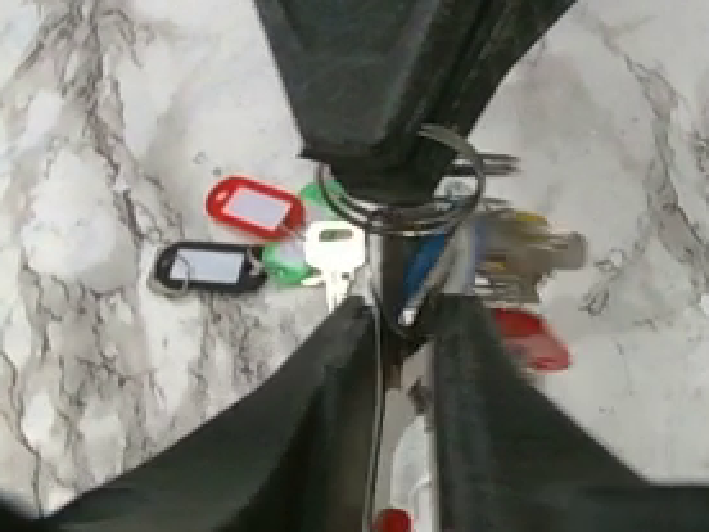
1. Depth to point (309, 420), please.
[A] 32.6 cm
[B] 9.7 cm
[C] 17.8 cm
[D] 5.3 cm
B
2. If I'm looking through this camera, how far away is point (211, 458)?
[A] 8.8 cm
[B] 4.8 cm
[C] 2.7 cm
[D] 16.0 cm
A
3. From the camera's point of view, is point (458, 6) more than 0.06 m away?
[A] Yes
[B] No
A
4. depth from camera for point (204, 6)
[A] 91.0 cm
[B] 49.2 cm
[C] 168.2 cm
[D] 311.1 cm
B
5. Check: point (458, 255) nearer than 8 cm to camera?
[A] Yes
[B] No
B
